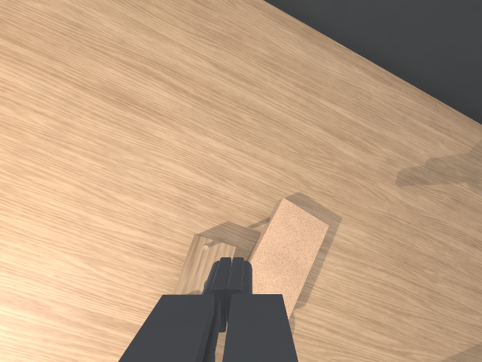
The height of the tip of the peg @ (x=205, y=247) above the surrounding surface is 51 mm.
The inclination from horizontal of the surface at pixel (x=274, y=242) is 0 deg.
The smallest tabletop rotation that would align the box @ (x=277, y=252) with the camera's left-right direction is 60 deg.
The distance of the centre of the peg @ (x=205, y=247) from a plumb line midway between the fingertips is 18 mm.
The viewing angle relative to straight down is 18 deg.
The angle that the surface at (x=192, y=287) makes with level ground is 0 deg.
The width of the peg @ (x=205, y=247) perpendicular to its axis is 6 mm.
